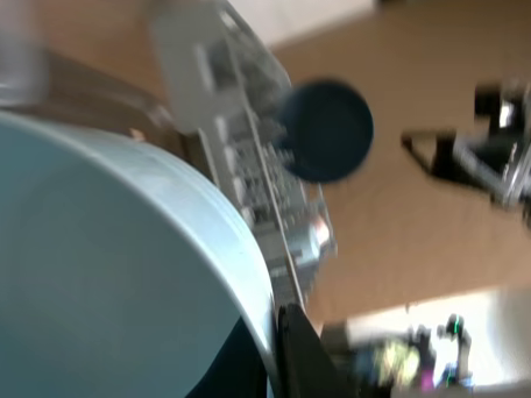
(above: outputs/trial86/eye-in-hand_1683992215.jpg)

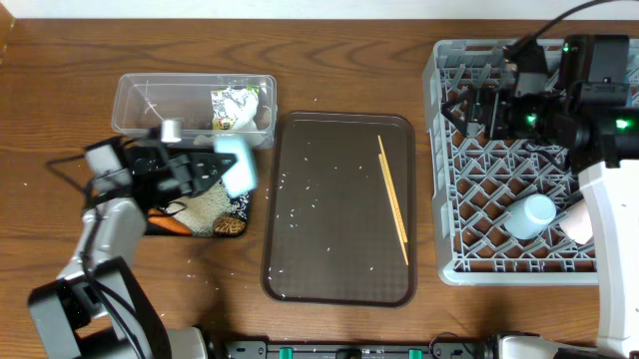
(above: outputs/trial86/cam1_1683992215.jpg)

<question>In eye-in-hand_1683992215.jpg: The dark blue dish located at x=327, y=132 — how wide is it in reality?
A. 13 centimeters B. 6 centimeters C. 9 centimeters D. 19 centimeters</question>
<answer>D</answer>
